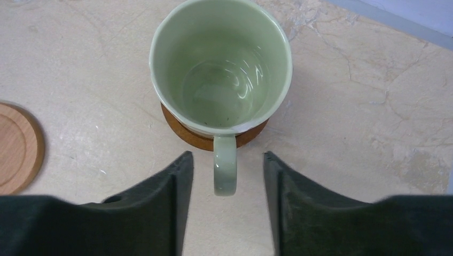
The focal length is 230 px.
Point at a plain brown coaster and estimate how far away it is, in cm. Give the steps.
Pixel: (21, 133)
Opposite edges: (22, 109), (22, 189)
Size in pixels = 189 - 109 = 80 px
True size ≈ 7.2 cm
Distance = focal length · true size / size in pixels = 230 · 7.2 / 80 = 20.7 cm
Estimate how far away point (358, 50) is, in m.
0.256
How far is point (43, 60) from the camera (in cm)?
21.9
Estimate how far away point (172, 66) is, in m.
0.159
